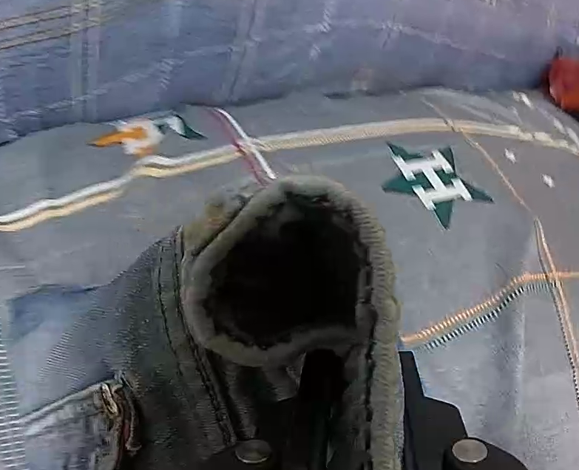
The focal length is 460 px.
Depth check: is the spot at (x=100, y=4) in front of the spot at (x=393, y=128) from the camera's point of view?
Yes
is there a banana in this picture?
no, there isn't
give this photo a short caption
rolled dark denim on patterned fabric
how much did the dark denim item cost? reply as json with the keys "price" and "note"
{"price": null, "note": "can't tell the price from the photo"}
